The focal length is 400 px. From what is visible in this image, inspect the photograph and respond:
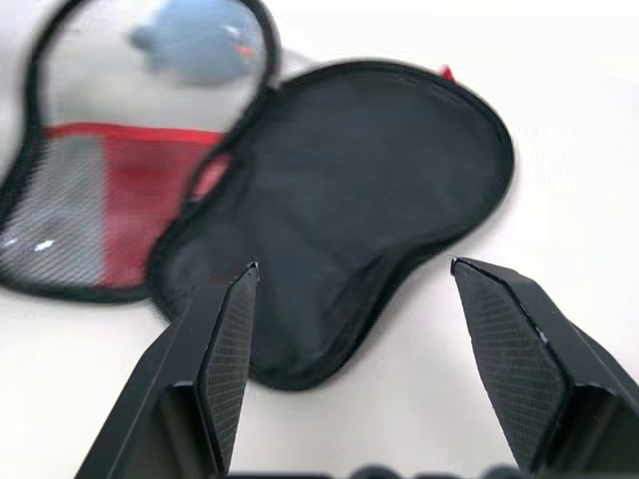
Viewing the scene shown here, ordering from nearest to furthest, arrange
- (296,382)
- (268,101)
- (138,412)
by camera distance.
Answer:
(138,412), (296,382), (268,101)

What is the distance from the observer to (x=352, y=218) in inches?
8.72

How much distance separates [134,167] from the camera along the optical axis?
0.792 feet

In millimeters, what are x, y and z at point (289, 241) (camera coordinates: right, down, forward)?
(-11, 3, 218)

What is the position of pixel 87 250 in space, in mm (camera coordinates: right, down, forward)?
(-124, 8, 220)

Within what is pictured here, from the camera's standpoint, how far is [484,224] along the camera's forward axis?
22.1 cm

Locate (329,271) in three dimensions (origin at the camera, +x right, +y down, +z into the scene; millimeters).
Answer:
(11, 18, 207)

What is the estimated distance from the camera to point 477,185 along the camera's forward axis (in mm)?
228

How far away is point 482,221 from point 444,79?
10.6 cm

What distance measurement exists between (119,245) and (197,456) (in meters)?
0.18

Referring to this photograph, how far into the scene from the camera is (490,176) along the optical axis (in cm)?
23.1

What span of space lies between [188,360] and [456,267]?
0.239ft

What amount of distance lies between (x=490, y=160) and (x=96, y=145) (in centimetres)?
24.3

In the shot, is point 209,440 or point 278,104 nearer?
point 209,440

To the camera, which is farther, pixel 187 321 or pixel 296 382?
pixel 296 382

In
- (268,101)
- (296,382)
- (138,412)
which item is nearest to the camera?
(138,412)

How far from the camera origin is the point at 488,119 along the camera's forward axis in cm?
24.9

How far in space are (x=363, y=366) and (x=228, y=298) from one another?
0.12 m

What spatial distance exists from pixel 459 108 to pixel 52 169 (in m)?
0.26

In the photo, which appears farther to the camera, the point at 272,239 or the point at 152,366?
the point at 272,239

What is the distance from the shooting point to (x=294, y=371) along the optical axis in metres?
0.18

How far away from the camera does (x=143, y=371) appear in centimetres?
6.4

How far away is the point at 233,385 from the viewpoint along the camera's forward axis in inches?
3.00
